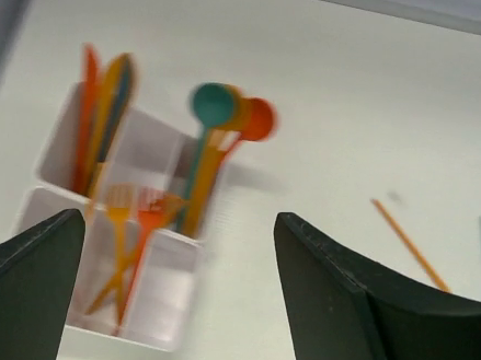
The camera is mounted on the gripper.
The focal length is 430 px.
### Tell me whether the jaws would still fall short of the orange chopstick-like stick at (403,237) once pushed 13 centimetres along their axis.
Yes

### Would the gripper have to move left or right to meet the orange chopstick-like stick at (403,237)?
Right

